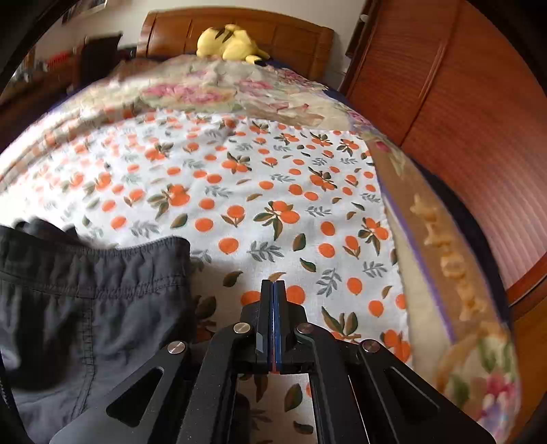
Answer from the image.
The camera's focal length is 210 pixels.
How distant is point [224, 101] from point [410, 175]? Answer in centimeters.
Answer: 54 cm
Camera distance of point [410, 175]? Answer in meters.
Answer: 0.38 m
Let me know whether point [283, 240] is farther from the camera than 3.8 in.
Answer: yes
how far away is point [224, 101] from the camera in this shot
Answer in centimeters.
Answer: 52 cm
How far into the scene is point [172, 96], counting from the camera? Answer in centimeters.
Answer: 51 cm
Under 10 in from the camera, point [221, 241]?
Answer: yes
